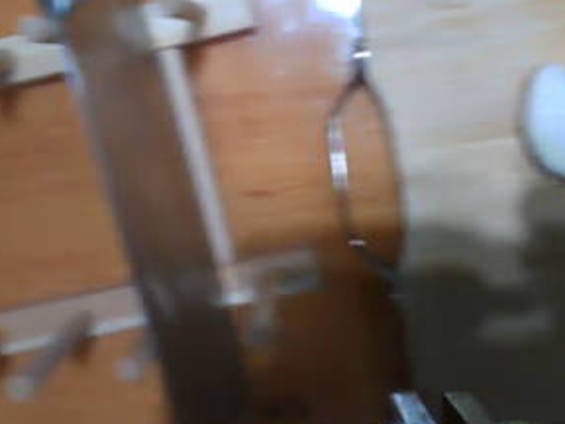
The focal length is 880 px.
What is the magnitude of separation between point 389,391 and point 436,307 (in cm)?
5.0

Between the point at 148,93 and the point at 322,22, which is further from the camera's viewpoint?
the point at 322,22

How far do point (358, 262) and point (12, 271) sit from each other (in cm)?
16.0

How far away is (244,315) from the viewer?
41.1 centimetres

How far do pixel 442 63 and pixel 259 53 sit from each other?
80 millimetres

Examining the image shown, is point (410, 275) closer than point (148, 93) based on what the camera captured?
No

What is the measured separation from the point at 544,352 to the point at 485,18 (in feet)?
0.486

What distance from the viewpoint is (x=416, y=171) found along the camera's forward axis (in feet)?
1.263

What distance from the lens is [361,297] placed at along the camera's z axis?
40.8 cm

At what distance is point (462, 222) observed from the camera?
0.387 metres

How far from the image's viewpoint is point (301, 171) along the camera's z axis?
40.2 cm

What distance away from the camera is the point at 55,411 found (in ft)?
1.385

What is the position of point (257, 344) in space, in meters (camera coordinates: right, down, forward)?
(-0.011, 0.062, 0.413)

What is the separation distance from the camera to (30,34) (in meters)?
0.286

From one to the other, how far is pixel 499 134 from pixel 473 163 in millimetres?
16

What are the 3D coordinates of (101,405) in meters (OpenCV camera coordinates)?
(-0.086, 0.092, 0.421)

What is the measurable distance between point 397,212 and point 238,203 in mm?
72

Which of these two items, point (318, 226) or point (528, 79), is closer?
point (528, 79)

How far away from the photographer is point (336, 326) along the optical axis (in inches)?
16.18

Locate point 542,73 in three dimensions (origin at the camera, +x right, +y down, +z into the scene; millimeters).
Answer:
(105, -56, 360)

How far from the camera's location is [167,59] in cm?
38.4
